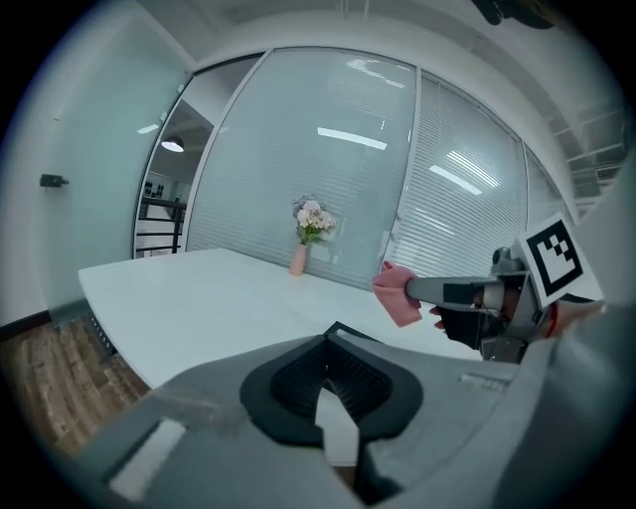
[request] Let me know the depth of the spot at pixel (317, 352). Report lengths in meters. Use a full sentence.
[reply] In camera coordinates, the spot at pixel (317, 352) has a depth of 0.093 m.
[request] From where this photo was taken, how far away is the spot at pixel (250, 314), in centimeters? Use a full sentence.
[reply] The z-distance from the camera to the spot at pixel (250, 314) is 25.9 cm.
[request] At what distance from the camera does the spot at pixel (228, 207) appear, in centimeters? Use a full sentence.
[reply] The depth of the spot at pixel (228, 207) is 68.2 cm.
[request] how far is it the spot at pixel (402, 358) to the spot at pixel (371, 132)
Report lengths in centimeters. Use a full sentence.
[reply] The actual distance between the spot at pixel (402, 358) and the spot at pixel (371, 132) is close to 85.7 cm.
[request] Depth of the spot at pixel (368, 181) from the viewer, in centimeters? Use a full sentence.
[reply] The camera sees the spot at pixel (368, 181) at a depth of 61.1 cm.
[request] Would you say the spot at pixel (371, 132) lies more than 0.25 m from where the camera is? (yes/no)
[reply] Yes.
